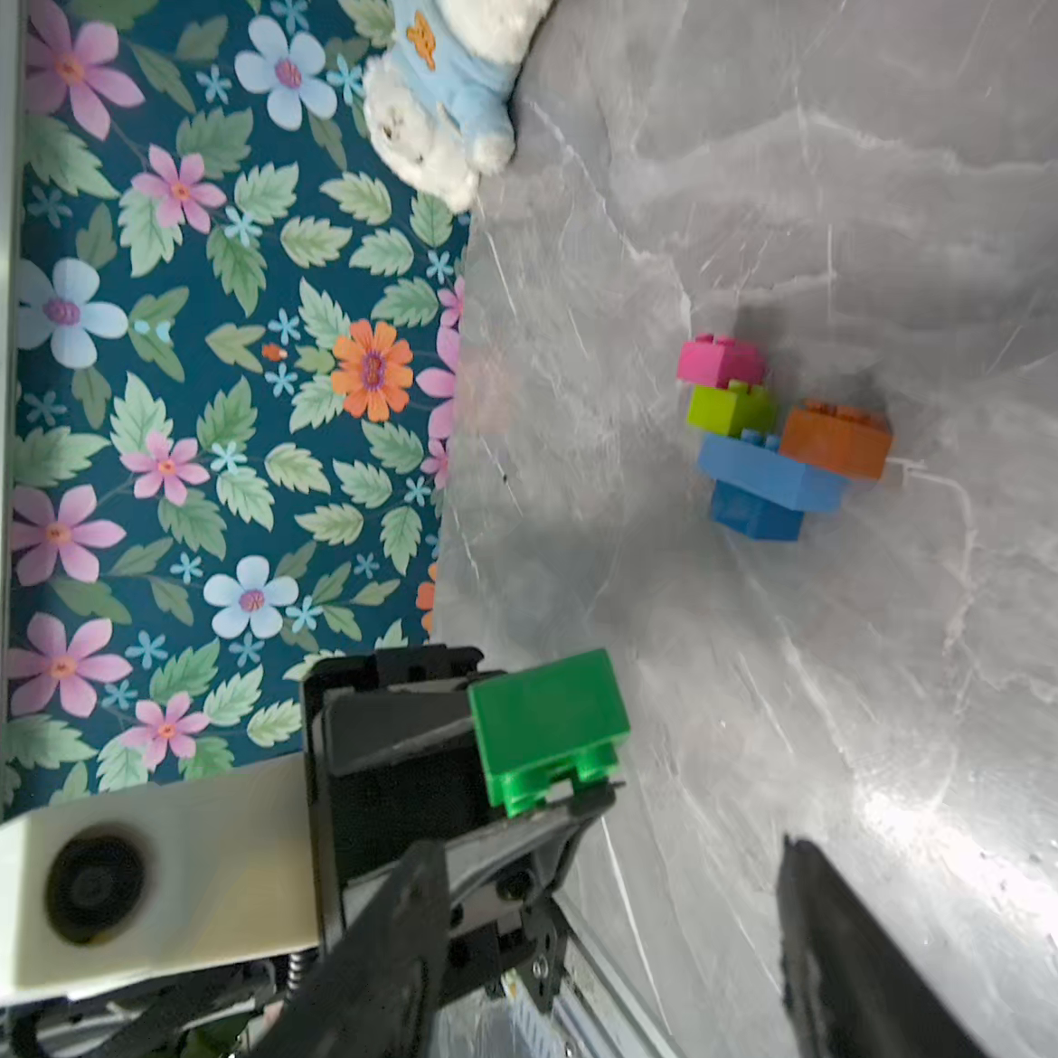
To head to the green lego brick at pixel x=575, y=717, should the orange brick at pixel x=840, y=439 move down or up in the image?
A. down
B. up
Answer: A
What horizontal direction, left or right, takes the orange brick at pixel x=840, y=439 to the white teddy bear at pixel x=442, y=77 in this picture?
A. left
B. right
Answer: A
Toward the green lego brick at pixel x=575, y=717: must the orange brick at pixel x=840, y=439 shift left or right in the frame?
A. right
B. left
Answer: B
